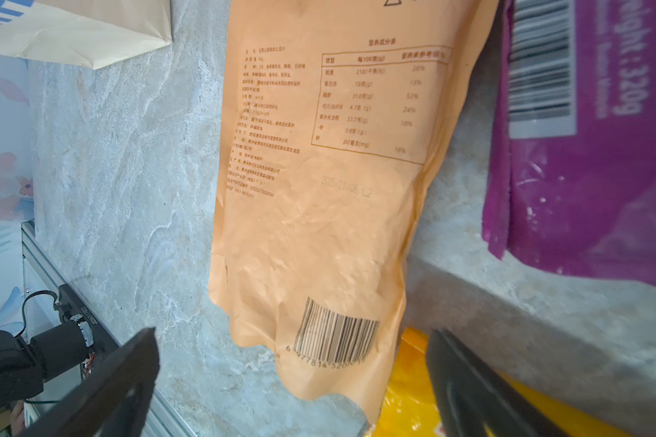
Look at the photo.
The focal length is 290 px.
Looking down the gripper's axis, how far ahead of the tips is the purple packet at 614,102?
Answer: around 20 millimeters
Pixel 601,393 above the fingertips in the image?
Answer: no
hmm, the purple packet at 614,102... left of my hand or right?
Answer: right
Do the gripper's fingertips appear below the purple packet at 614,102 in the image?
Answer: yes
